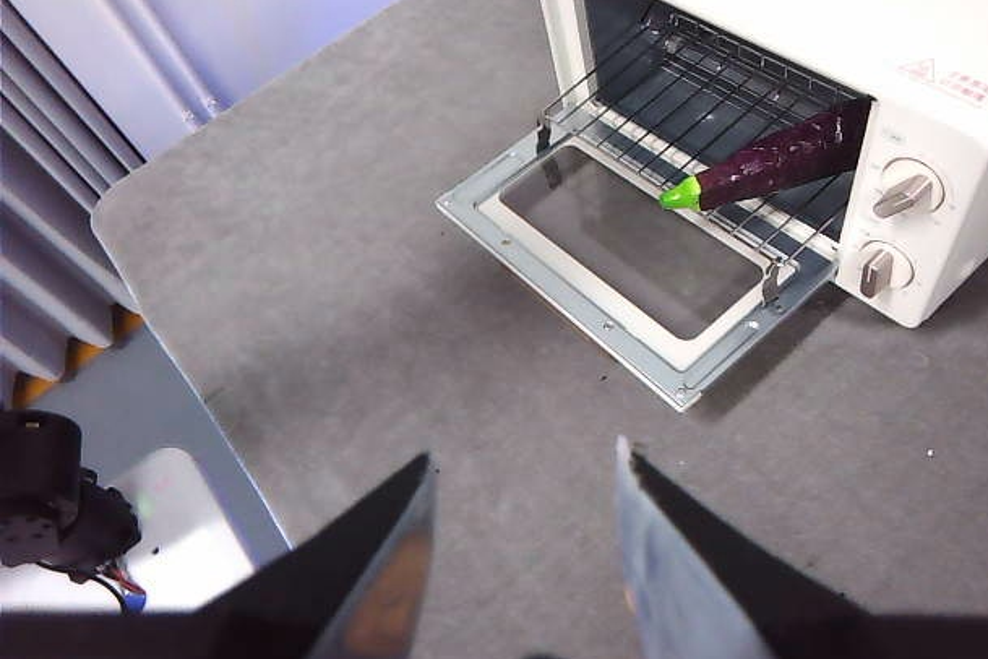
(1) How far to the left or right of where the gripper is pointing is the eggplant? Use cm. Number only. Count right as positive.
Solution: 19.0
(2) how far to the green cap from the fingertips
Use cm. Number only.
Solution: 42.6
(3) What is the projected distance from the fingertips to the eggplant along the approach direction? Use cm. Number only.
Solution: 39.7
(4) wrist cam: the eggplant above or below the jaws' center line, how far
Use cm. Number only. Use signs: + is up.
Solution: 0.7
